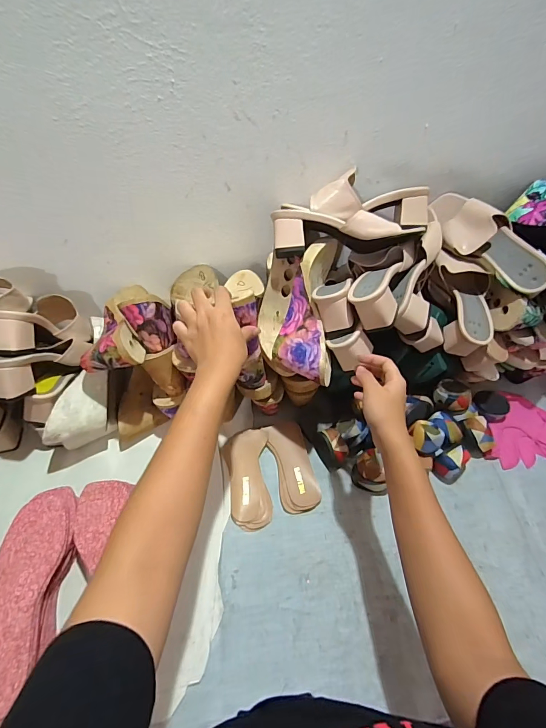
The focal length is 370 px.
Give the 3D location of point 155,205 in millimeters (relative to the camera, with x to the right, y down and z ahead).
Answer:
(-184, -250, 583)

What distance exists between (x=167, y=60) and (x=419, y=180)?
1.349 feet

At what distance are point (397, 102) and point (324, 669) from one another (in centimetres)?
77.9

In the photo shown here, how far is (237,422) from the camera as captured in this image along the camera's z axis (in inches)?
27.96

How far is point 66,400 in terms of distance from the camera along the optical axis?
593 mm

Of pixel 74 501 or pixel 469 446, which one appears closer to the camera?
pixel 74 501

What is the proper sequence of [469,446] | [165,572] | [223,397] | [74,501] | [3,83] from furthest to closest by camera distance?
[469,446], [74,501], [3,83], [223,397], [165,572]

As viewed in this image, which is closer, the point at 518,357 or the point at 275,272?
the point at 275,272

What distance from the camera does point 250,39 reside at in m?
0.44

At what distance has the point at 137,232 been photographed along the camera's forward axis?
2.033 ft

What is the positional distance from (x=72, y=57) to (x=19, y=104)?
95mm

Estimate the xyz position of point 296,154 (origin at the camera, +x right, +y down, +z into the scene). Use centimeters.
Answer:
(3.5, -31.5, 55.6)

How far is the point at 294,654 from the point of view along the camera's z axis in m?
0.49

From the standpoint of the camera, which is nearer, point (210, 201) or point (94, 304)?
point (210, 201)

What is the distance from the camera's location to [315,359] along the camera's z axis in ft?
1.75

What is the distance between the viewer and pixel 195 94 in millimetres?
478

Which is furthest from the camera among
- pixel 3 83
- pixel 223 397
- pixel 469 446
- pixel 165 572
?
pixel 469 446

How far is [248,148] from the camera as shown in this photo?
1.772ft

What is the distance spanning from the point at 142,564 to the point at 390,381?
1.066 feet

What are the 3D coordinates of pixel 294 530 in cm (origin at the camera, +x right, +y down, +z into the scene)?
(3.4, 26.4, 58.7)

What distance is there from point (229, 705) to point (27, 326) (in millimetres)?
590

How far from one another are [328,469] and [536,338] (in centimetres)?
42.0

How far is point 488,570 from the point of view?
559 mm
